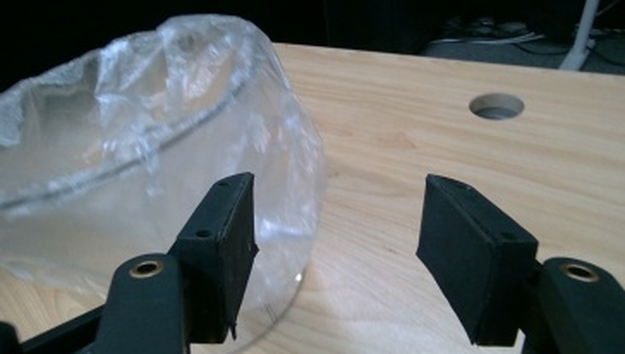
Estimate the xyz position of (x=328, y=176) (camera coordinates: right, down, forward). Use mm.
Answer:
(15, -1, 349)

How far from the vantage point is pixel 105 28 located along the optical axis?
39.76 inches

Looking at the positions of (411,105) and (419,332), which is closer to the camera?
(419,332)

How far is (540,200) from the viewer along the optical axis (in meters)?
0.278

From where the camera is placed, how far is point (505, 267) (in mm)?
67

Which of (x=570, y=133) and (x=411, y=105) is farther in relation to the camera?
(x=411, y=105)

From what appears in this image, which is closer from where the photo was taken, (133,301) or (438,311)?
(133,301)

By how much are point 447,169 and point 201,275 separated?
0.942 feet

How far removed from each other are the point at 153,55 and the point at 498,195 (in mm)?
269

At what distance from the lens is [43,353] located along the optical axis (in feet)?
0.196

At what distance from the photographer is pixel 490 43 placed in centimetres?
182.3

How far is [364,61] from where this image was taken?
20.15 inches

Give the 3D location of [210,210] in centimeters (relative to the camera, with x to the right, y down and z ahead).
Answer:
(-2.2, 0.7, 8.2)

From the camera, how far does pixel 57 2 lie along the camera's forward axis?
2.964 feet

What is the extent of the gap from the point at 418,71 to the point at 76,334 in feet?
1.504

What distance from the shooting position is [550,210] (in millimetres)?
269

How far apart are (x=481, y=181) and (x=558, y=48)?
1.749 m

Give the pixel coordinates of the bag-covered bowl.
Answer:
[117,177]
